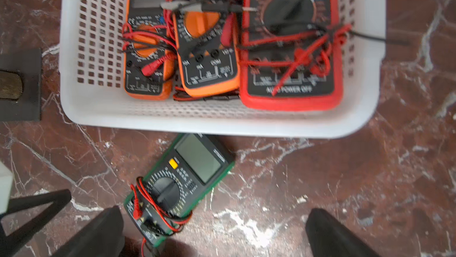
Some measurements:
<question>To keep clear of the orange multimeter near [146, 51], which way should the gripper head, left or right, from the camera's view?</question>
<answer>right</answer>
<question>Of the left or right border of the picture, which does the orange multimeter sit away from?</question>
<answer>right</answer>
